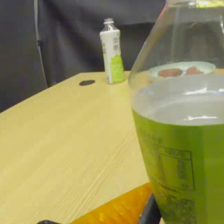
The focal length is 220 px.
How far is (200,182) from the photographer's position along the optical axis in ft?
0.266

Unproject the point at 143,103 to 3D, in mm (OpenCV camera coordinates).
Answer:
(12, -4, 86)

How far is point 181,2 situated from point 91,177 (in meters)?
0.233

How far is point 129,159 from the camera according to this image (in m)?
0.277

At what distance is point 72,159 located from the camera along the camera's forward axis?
0.301m

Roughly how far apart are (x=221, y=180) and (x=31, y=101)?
0.646 meters

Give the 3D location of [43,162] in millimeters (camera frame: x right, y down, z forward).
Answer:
(-109, 83, 304)

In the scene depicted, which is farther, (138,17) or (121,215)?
(138,17)

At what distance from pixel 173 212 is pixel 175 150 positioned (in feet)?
0.152

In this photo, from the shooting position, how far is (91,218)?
108 millimetres

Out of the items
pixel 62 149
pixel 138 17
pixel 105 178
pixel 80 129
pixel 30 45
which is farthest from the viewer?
pixel 30 45

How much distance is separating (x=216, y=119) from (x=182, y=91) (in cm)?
1.7

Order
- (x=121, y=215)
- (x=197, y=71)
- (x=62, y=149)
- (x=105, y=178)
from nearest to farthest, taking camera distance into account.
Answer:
(x=197, y=71) < (x=121, y=215) < (x=105, y=178) < (x=62, y=149)

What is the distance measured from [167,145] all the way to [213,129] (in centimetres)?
2.0

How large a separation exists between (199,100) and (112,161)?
0.223 meters

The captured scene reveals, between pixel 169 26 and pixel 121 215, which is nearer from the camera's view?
pixel 169 26

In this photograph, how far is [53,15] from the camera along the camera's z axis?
35.72 inches

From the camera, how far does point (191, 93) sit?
73 millimetres

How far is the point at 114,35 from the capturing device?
0.615 meters

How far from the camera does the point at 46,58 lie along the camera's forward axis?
1003 mm

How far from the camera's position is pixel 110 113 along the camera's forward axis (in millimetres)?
444

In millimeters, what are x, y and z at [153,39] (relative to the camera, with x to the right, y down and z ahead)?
(16, -34, 86)

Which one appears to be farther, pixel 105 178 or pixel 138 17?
pixel 138 17
